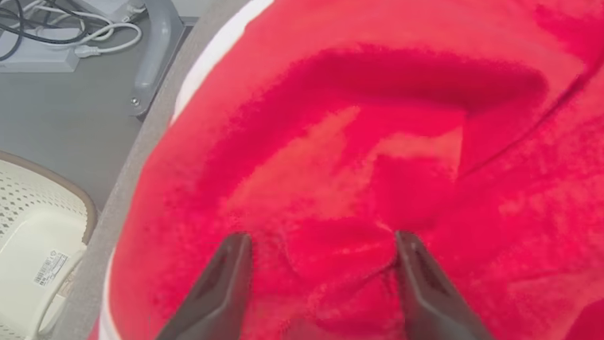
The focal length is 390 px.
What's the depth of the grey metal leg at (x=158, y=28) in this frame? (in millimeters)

694

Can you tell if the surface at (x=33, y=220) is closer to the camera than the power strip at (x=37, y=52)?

yes

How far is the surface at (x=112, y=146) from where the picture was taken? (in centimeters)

69.8

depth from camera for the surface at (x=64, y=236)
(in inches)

24.4

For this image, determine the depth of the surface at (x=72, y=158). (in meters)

0.707

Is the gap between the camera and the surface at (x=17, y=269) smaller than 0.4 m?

no

